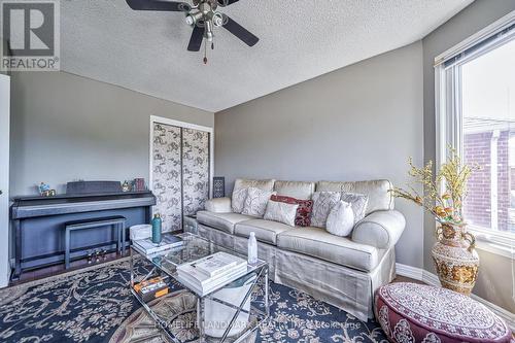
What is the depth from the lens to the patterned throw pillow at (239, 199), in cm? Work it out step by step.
Edges: (241, 188), (235, 212)
True size across the view ≈ 39.6 cm
Size in the image = sqrt((241 - 235)^2 + (212 - 188)^2) = 25 px
Focal length ≈ 210 px
Depth = focal length * true size / size in the image = 210 * 39.6 / 25 = 332.6 cm
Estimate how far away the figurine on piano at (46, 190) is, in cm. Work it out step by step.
Edges: (37, 189), (55, 189)
True size across the view ≈ 22.2 cm
Size in the image = 55 - 37 = 18 px
Depth = focal length * true size / size in the image = 210 * 22.2 / 18 = 259.0 cm
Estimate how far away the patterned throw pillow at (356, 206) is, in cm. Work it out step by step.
Edges: (355, 192), (355, 223)
True size across the view ≈ 31.9 cm
Size in the image = 223 - 192 = 31 px
Depth = focal length * true size / size in the image = 210 * 31.9 / 31 = 216.1 cm
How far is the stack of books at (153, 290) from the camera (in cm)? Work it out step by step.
Edges: (137, 294), (166, 283)
True size across the view ≈ 26.8 cm
Size in the image = sqrt((166 - 137)^2 + (294 - 283)^2) = 31 px
Depth = focal length * true size / size in the image = 210 * 26.8 / 31 = 181.5 cm
